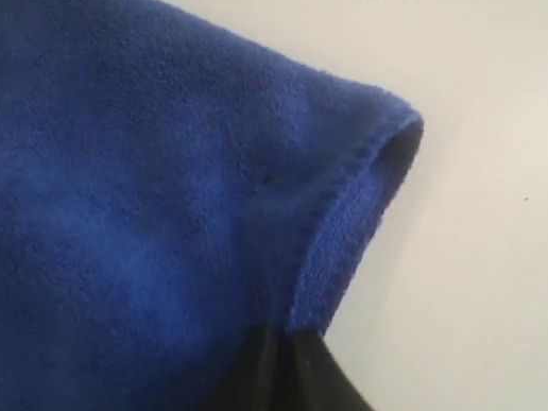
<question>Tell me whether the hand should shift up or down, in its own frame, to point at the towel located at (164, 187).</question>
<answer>It's up in the gripper's frame.</answer>
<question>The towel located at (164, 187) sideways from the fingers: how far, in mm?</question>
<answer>31 millimeters left, roughly.</answer>
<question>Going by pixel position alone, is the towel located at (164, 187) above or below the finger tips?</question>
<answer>The towel located at (164, 187) appears above the finger tips in the photo.</answer>
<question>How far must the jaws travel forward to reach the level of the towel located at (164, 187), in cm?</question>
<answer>About 3.6 centimeters.</answer>
